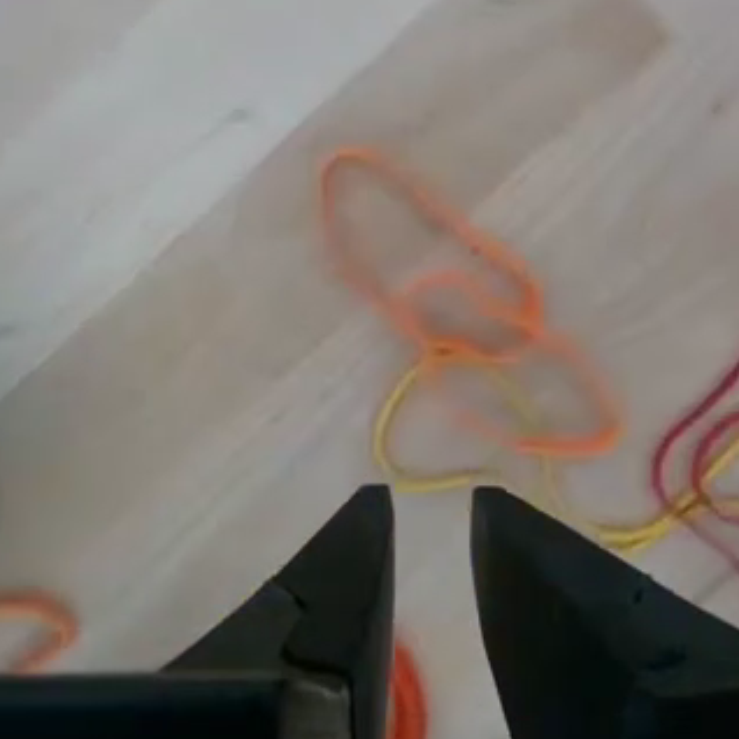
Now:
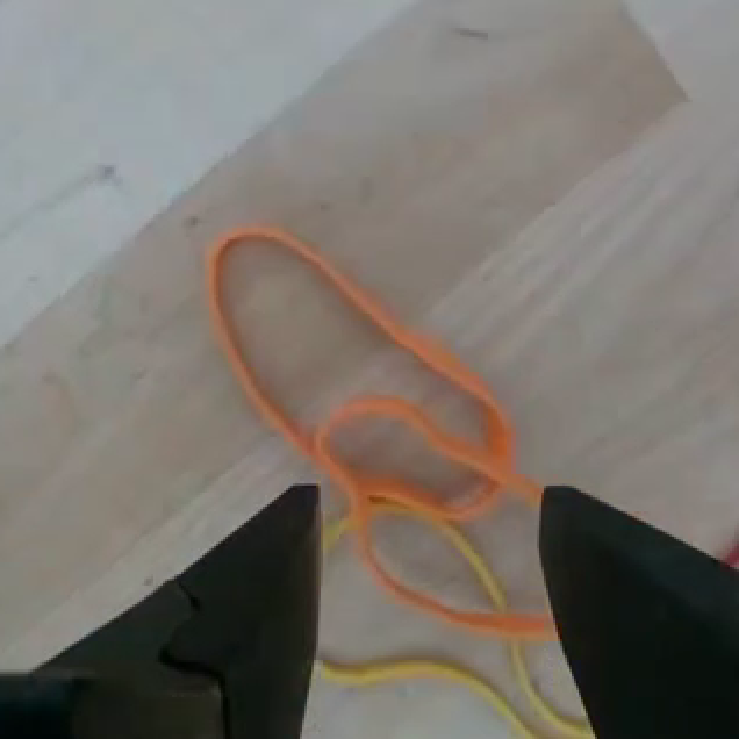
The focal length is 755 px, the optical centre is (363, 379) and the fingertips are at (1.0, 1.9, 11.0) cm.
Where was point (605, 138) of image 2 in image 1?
[608, 73]
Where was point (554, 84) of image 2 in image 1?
[566, 36]
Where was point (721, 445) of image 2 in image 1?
[705, 306]
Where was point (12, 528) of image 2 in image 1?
[180, 377]
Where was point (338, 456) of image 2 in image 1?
[415, 319]
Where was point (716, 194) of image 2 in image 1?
[699, 112]
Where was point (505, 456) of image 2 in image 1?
[538, 317]
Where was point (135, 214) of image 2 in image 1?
[263, 143]
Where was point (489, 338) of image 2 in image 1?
[525, 226]
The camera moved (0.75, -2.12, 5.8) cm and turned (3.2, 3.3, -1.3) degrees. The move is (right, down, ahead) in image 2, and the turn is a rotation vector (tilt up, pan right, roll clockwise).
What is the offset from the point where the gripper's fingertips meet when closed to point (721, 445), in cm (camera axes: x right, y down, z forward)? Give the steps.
In image 1: (705, 306)
Lens distortion: small
Corrected for the turn = (705, 306) rotated by (-3.2, -3.3, 1.3) degrees = (654, 357)
Shift in y = 357 − 445 = -88 px
Pixels from centre = 357 − 379 = -22 px
Depth = (focal length × move down − pixels from centre × move ahead) ÷ shift = (755 × (-2.12) − (-22) × 5.8) ÷ (-88) = (-1600.6 − (-127.6)) ÷ (-88) = -1473 ÷ (-88) = 16.7 cm
Right of the camera = (x − centre x) × depth ÷ focal length = (721 − 363) × 16.7 ÷ 755 = 7.9 cm
Down from the camera = (y − centre y) × depth ÷ focal length = (445 − 379) × 16.7 ÷ 755 = 1.5 cm
From the fingertips = (right, down, depth) − fingertips = (7.9, 1.5, 16.7) − (1.0, 1.9, 11.0) = (6.9, -0.4, 5.7) cm
Between the fingers? no
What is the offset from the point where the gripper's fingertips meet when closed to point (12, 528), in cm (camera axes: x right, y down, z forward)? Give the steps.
In image 1: (180, 377)
Lens distortion: small
Corrected for the turn = (180, 377) rotated by (-3.2, -3.3, 1.3) degrees = (133, 415)
Shift in x = 133 − 12 = 121 px
Pixels from centre = 133 − 363 = -230 px
Depth = (focal length × move right − pixels from centre × move ahead) ÷ shift = (755 × 0.75 − (-230) × 5.8) ÷ 121 = (566.25 − (-1334)) ÷ 121 = 1900.25 ÷ 121 = 15.7 cm
Right of the camera = (x − centre x) × depth ÷ focal length = (12 − 363) × 15.7 ÷ 755 = -7.3 cm
Down from the camera = (y − centre y) × depth ÷ focal length = (528 − 379) × 15.7 ÷ 755 = 3.1 cm
From the fingertips = (right, down, depth) − fingertips = (-7.3, 3.1, 15.7) − (1.0, 1.9, 11.0) = (-8.3, 1.2, 4.7) cm
Between the fingers? no
